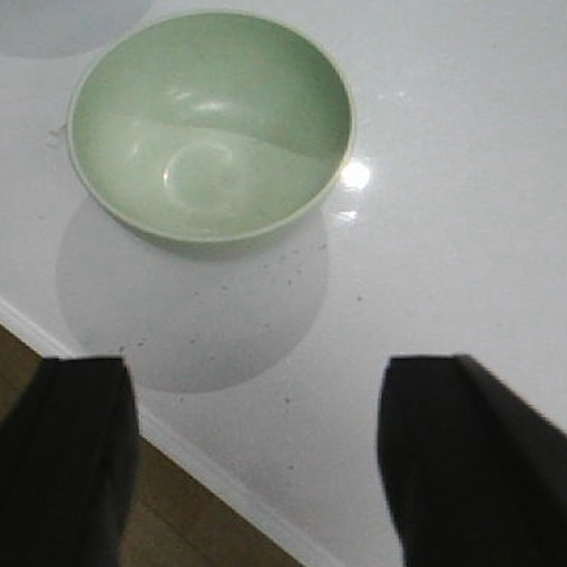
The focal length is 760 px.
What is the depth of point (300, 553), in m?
0.313
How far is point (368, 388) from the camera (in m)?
0.345
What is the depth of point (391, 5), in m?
0.466
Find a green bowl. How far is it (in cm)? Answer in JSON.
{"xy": [210, 125], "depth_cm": 40.4}
